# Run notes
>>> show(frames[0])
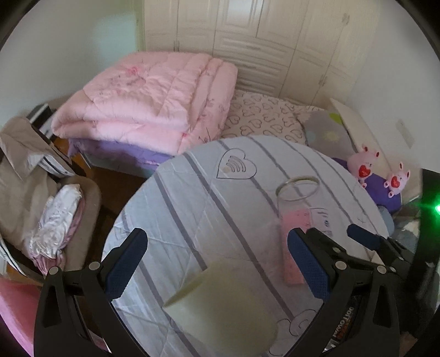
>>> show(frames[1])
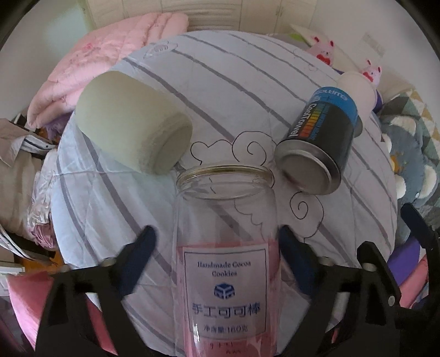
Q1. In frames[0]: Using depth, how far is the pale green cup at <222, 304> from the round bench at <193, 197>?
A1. 0.147 metres

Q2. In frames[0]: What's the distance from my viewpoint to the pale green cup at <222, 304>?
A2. 0.106 metres

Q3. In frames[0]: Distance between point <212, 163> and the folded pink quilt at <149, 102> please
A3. 0.536 metres

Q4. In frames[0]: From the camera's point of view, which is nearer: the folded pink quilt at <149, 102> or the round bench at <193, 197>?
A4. the round bench

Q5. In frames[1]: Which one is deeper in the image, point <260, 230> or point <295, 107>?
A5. point <295, 107>

